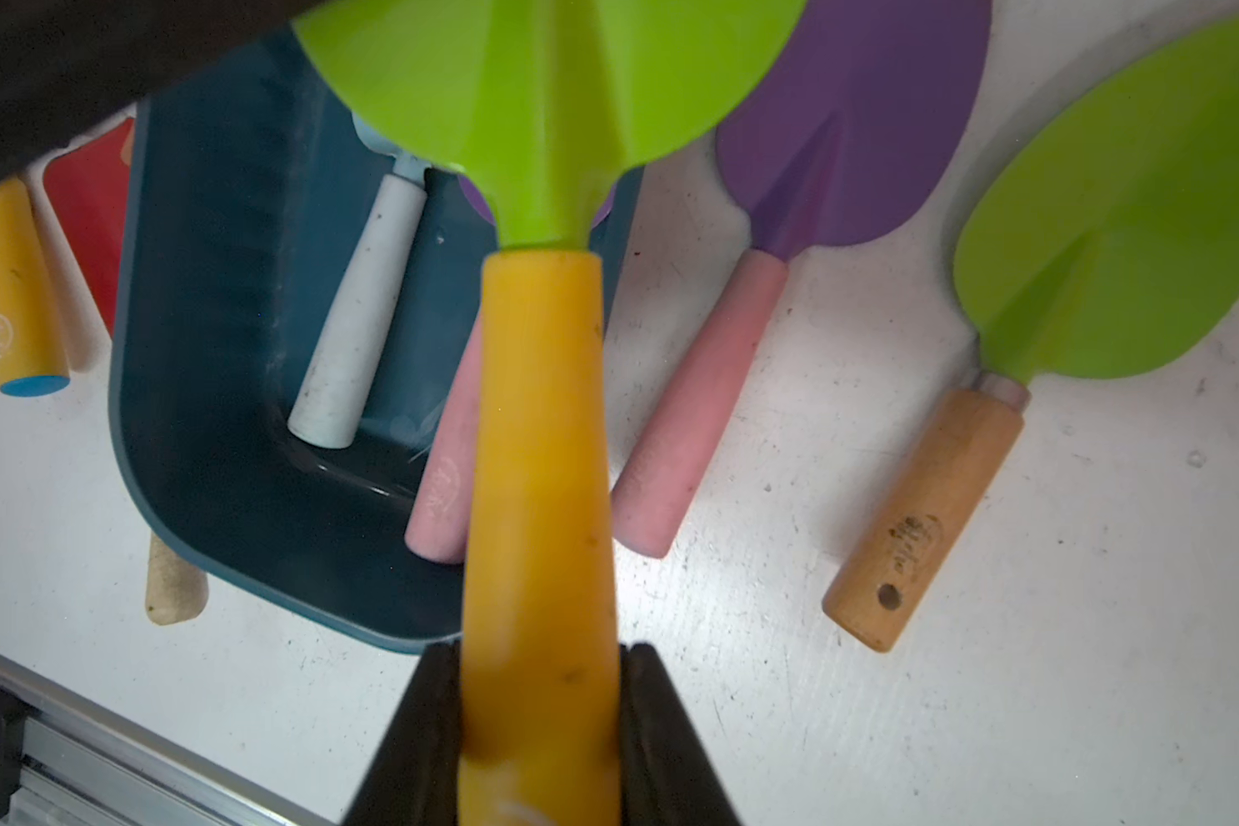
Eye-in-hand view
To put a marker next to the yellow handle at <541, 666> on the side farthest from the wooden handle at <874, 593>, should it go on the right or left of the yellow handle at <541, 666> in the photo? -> left
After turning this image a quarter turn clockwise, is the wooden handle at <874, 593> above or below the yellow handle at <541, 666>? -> below
